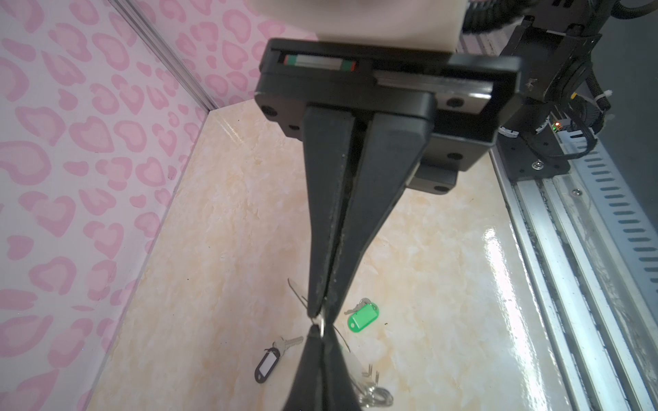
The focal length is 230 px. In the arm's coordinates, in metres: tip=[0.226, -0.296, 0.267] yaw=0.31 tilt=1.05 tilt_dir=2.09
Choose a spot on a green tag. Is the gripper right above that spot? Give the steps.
Green tag: pixel (366, 314)
Where the gripper would land: (384, 349)
Gap right in the picture ~ -0.019 m
Gap up in the picture ~ 0.041 m
Picture right, in the arm's axes = (cos(yaw), sin(yaw)) = (cos(0.31), sin(0.31)) = (0.952, 0.305)
Picture up, in the arm's axes = (-sin(yaw), cos(yaw)) = (-0.305, 0.952)
Move = gap right * picture right + gap up * picture up = -0.019 * (0.952, 0.305) + 0.041 * (-0.305, 0.952) = (-0.031, 0.033) m
New position = tip + move = (0.226, -0.296) + (-0.031, 0.033) = (0.195, -0.263) m
Distance to move = sqrt((-0.031)**2 + 0.033**2) = 0.045 m
Lined up (within 0.02 m)? 0.045 >= 0.02, so no
